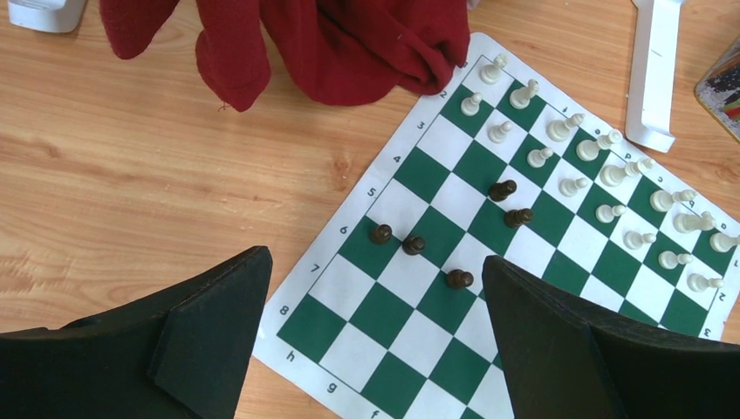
how far in front of the tool tip is the brown pawn @ <458, 278>, along the approach
(in cm) Digits only.
6.2
how far is the hand from the dark pawn @ <502, 189> at the finger tips
(in cm) Digits only.
18.7
how far do I still have to push forward to be even with the board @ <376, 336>
(in cm) Digits only.
2.9
sideways move needed to align with the brown pawn @ <458, 278>? (in cm) Digits only. Use signs: + is right.
+6.1
Left or right of the claw is the red cloth @ <360, 47>?
left
Is the red cloth @ <360, 47> beyond where the jaws end up after a 11 centimetres advance along their pointing direction? (yes/no)
Yes.
